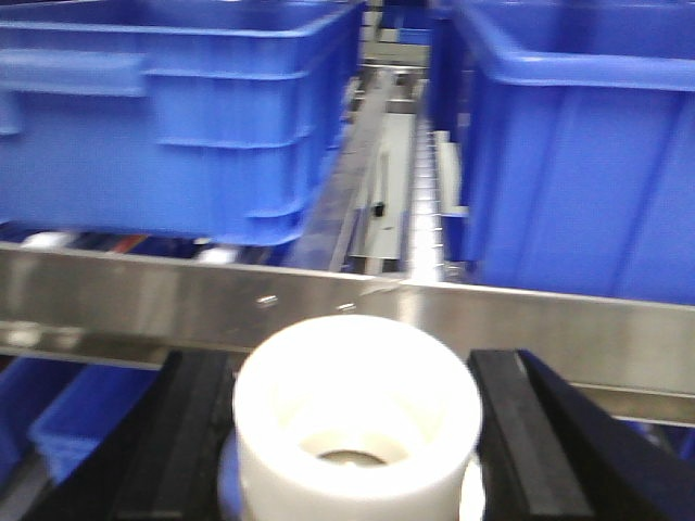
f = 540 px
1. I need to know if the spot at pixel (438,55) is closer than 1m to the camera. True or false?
True.
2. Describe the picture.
A gripper with black fingers holds a white round object with a hole in it, in front of a metal frame with blue plastic bins.
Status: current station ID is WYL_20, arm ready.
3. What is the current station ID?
The current station ID is WYL_20.
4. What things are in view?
Blue plastic bins, metal rails, a white round object and black gripper fingers are in view.
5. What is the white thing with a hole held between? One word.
Gripper
